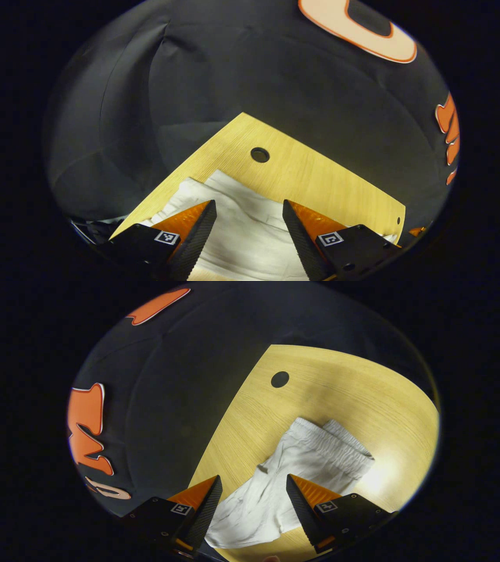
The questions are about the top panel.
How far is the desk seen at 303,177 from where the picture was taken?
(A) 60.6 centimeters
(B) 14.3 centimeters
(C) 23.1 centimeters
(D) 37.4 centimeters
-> (D) 37.4 centimeters
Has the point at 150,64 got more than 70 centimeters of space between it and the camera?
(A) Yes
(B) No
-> (B) No
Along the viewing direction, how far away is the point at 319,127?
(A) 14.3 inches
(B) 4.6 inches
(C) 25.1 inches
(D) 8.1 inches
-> (A) 14.3 inches
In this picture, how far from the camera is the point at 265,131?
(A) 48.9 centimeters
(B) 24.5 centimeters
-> (A) 48.9 centimeters
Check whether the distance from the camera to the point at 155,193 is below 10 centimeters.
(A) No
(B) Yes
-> (A) No
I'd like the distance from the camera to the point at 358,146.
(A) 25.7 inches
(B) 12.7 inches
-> (B) 12.7 inches
